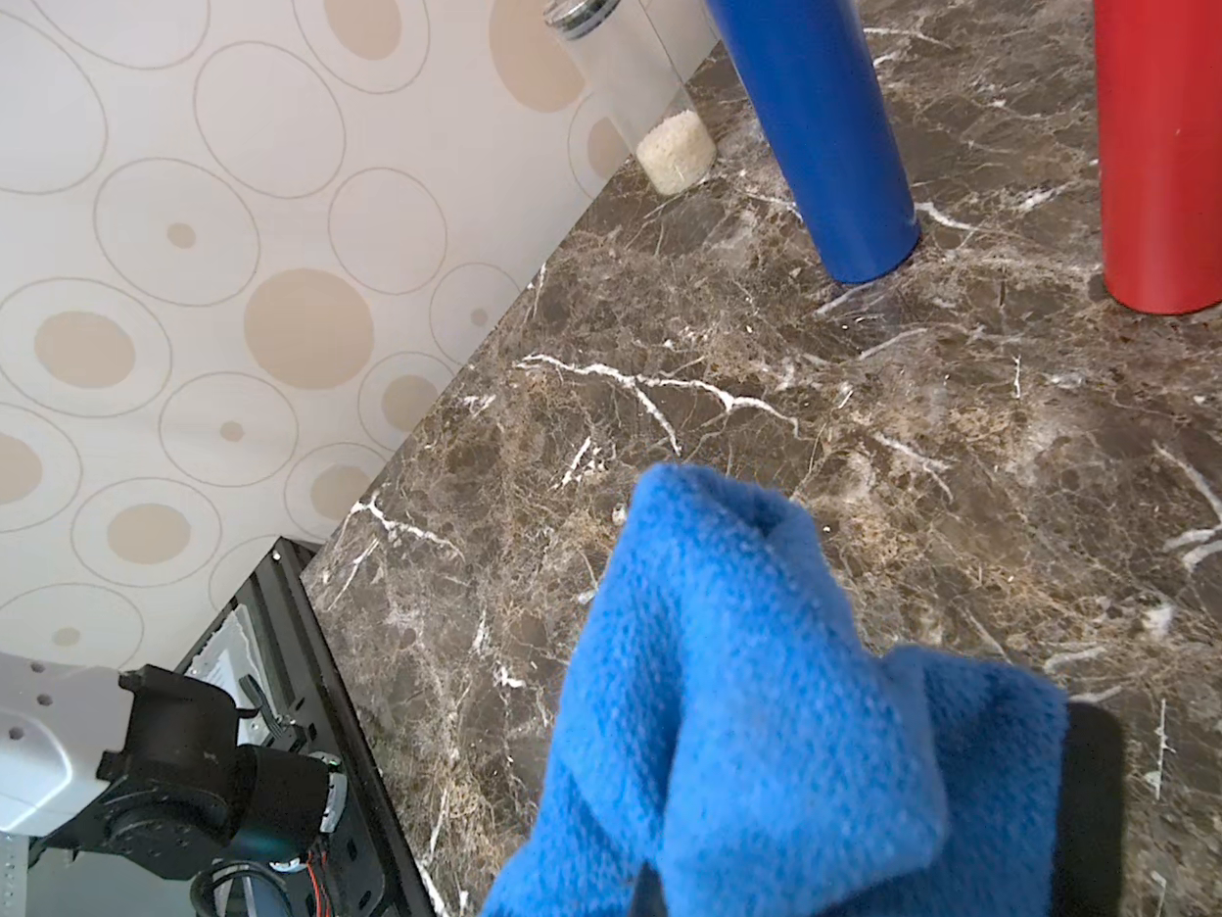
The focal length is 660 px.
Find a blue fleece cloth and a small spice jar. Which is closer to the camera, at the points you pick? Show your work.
Blue fleece cloth: pixel (833, 789), depth ≈ 7.0 cm
Small spice jar: pixel (598, 21), depth ≈ 47.2 cm
Compare the depths: 7.0 < 47.2
Closer: blue fleece cloth
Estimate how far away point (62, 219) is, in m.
0.48
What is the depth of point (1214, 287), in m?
0.30
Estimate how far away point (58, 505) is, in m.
0.55
